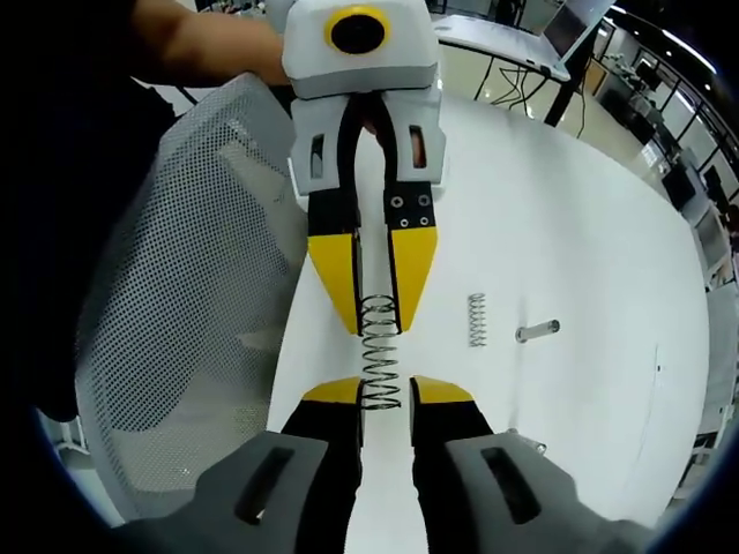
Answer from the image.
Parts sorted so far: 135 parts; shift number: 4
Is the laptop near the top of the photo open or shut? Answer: Open.
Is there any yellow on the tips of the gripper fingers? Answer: Yes, there is.
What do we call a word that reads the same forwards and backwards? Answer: A word that reads the same in both directions is called a palindrome.
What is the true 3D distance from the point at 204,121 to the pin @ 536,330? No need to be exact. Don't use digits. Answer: Three hundred forty-three millimetres.
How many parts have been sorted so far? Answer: So far, 135 parts have been sorted.
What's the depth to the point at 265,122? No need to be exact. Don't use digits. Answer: One hundred ninety-six millimetres.
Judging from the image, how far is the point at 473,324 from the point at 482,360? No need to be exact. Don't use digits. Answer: Thirty-six millimetres.
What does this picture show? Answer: Two grippers with yellow-tipped fingers meet at a metal coil over a white table, with a mesh basket to the left and an office-like room behind.
